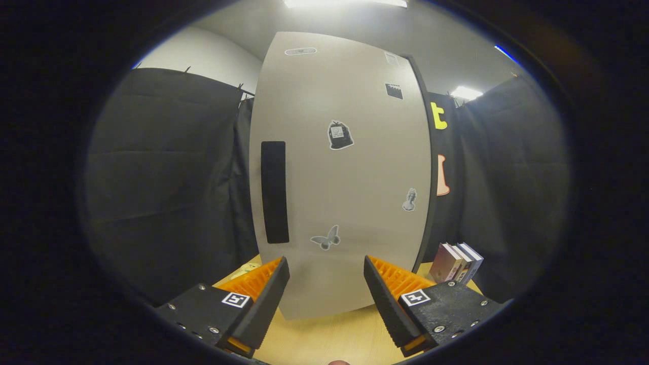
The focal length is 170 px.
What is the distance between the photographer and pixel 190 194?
2.317ft

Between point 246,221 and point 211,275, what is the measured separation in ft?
1.68

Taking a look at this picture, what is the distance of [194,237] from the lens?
2.248ft

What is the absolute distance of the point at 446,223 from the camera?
0.91m

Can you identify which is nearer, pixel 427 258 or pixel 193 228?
pixel 193 228

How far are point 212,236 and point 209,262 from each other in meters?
0.20

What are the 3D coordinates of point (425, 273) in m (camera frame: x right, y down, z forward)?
(0.454, 0.454, 0.584)

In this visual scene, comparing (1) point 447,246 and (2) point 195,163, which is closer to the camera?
(1) point 447,246

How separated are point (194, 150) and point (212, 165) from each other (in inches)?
6.68

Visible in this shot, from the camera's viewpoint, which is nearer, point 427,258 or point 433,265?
point 433,265

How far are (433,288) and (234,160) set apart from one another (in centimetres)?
120.8

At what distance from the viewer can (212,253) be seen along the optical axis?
77.8 cm

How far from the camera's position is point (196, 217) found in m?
0.73

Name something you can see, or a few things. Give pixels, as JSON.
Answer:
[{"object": "cabinet", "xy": [339, 172]}, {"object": "small dark square", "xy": [394, 91]}, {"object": "light wooden counter", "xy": [329, 337]}]

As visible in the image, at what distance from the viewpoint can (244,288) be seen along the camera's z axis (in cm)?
8.4

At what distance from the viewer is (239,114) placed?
1021 mm

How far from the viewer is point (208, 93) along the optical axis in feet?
2.33

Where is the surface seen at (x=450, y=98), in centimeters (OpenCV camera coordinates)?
(104.4, -89.6, 91.2)
